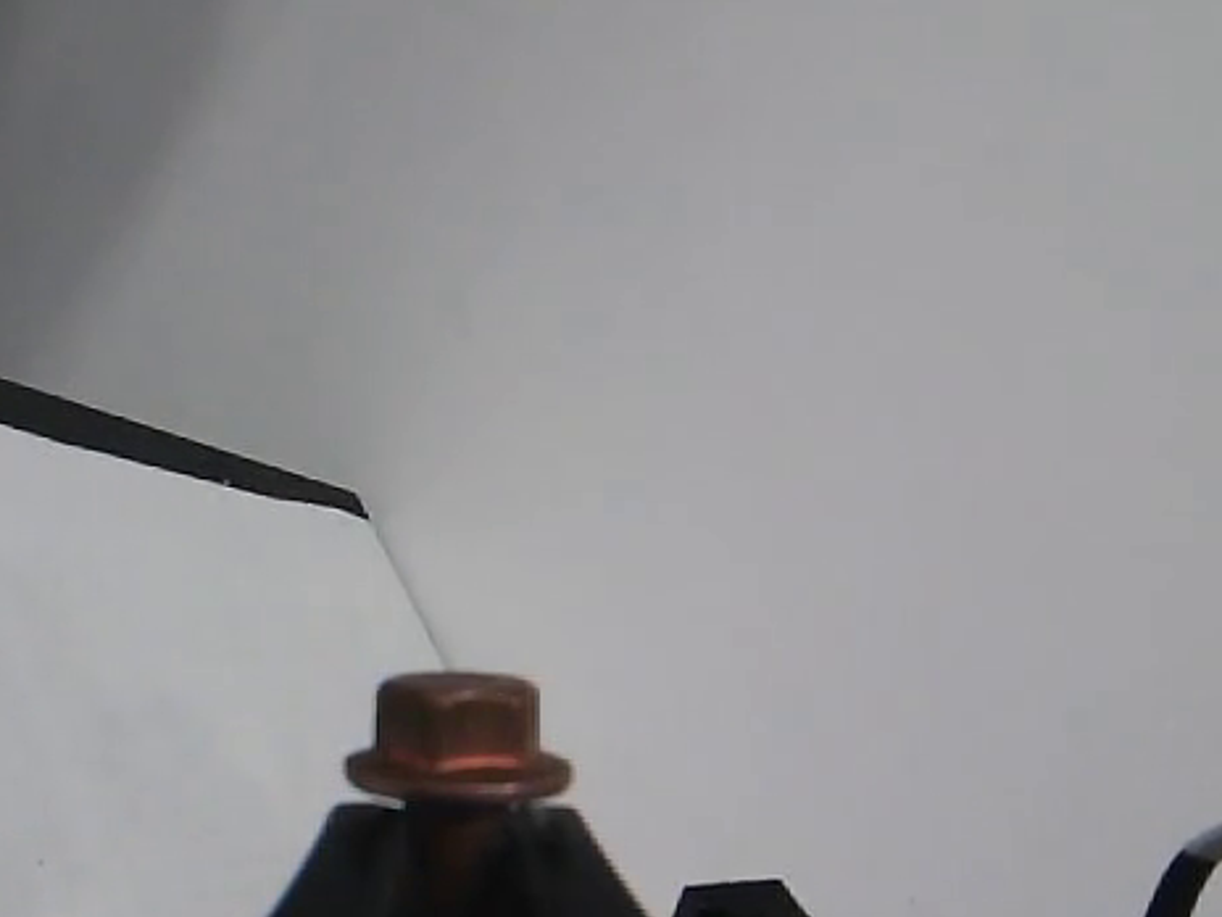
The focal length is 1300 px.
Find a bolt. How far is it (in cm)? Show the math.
Pixel: (459, 739)
Edge pixels: (458, 673), (458, 799)
Size in pixels = 799 - 673 = 126 px
Real size ≈ 1.0 cm
Distance = focal length * real size / size in pixels = 1300 * 1.0 / 126 = 10.3 cm
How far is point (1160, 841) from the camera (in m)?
0.65
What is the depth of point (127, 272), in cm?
105.1
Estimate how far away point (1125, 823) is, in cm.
66.2
